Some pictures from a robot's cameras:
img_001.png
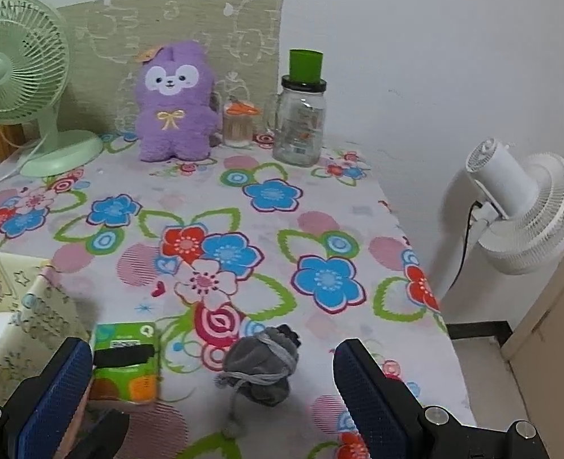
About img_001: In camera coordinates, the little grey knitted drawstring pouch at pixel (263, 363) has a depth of 10 inches.
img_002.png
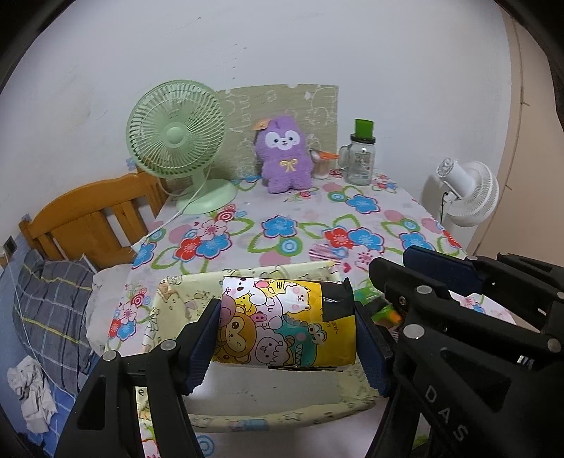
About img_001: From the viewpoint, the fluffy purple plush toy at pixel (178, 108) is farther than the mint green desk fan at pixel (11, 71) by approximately 7 inches.
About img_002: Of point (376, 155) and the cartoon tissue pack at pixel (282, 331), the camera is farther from point (376, 155).
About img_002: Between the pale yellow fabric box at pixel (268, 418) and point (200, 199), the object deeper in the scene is point (200, 199).
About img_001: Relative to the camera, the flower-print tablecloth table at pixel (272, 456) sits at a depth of 8 inches.
